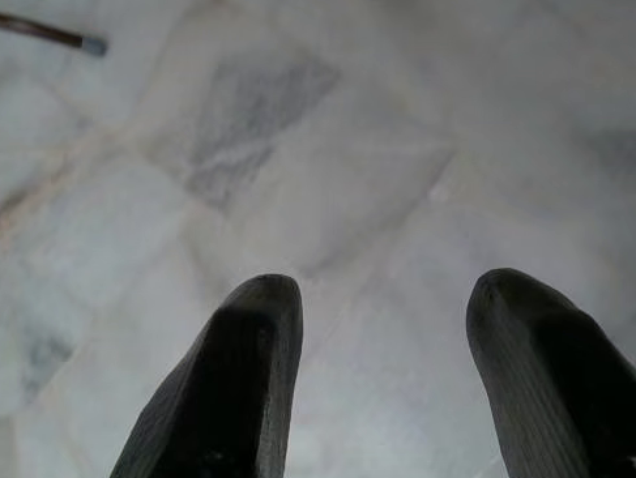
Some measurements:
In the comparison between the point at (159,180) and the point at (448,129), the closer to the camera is the point at (448,129).
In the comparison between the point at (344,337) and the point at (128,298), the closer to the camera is the point at (344,337).
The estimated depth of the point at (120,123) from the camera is 84 centimeters.
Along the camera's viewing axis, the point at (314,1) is 78 centimeters out.
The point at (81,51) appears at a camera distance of 87 centimeters.
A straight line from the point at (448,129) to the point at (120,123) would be 50 centimeters long.
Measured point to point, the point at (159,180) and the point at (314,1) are 35 centimeters apart.
